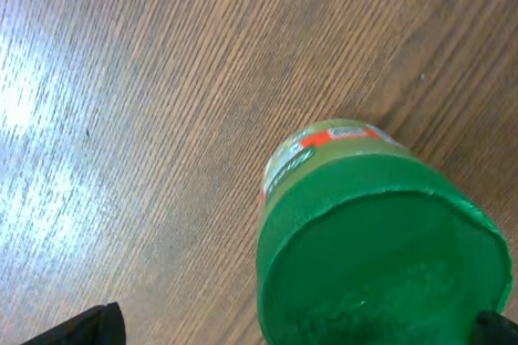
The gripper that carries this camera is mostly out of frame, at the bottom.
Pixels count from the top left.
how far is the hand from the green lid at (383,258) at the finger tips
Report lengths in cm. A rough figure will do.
The straight-line distance between the gripper tips and the green lid at (383,258) is 3 cm.
